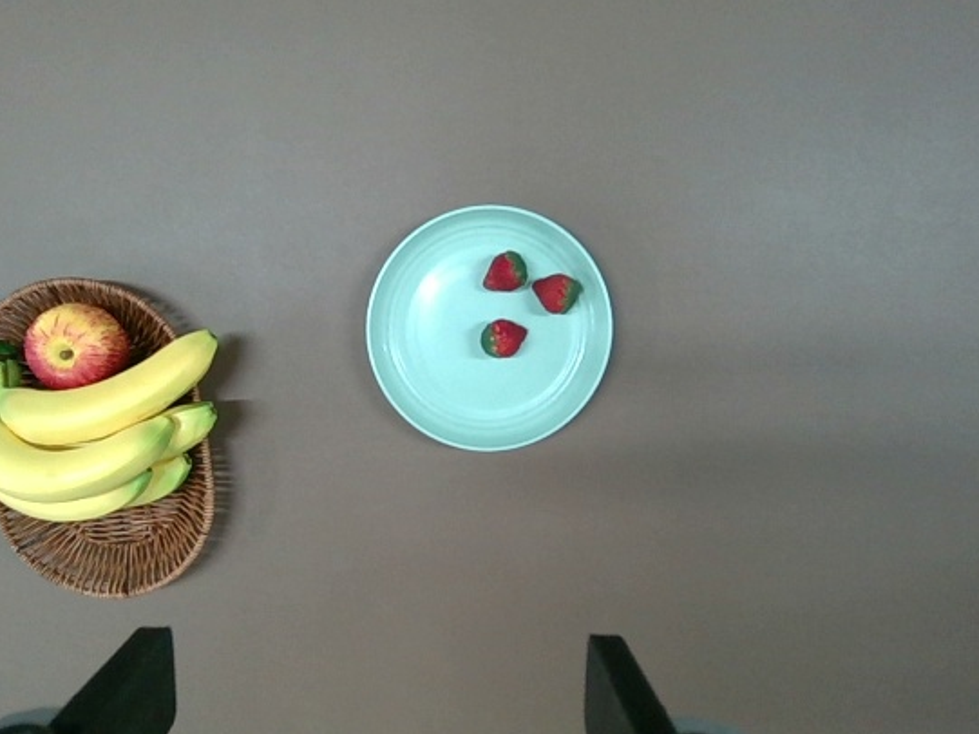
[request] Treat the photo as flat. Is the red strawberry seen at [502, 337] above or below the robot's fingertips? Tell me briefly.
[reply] The red strawberry seen at [502, 337] appears above the robot's fingertips in the photo.
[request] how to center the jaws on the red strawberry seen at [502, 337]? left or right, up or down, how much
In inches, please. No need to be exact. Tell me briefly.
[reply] 3in right and 3in up in the gripper's own frame.
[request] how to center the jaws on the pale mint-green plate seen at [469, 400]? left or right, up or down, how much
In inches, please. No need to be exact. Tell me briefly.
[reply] 2in right and 1in up in the gripper's own frame.
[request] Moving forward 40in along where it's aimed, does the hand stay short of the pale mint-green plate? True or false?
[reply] false
